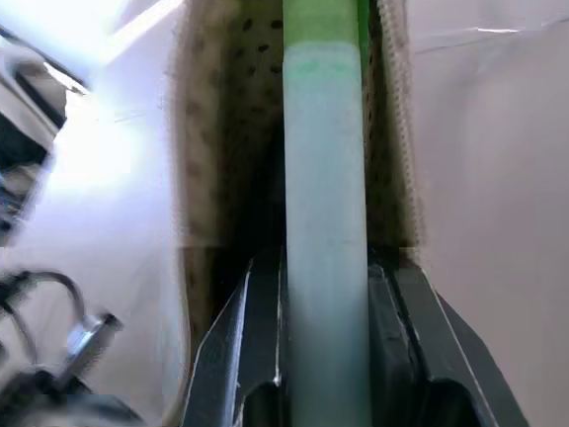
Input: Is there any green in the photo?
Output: Yes, there is green at the top of the photo.
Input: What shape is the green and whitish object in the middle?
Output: Long and straight, like a stick
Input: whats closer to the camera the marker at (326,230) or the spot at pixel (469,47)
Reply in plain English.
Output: The marker at (326,230) is nearer the lens.
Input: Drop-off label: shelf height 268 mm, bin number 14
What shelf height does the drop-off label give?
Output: 268 mm
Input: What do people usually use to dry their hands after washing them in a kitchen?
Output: A towel
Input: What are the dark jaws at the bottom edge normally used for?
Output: Gripping and holding things
